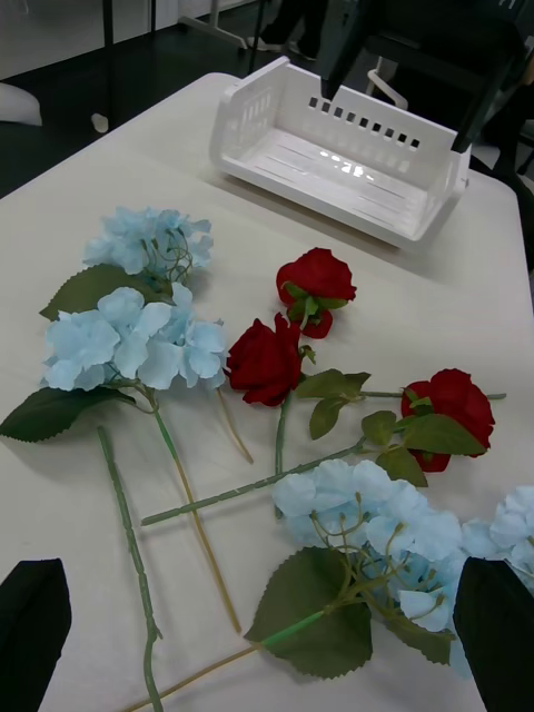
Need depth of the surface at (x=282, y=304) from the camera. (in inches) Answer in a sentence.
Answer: From where the picture was taken, the surface at (x=282, y=304) is about 21.4 in away.
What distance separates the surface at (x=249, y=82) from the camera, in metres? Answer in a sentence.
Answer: The surface at (x=249, y=82) appears at a camera distance of 0.686 m.
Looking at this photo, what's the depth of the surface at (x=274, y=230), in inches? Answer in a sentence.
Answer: Along the camera's viewing axis, the surface at (x=274, y=230) is 25.2 in out.
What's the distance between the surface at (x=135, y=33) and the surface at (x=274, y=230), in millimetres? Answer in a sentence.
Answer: The surface at (x=135, y=33) and the surface at (x=274, y=230) sit about 3472 mm from each other.
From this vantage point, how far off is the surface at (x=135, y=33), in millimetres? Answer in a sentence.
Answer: The surface at (x=135, y=33) has a depth from the camera of 3162 mm.
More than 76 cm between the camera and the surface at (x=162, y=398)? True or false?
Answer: False
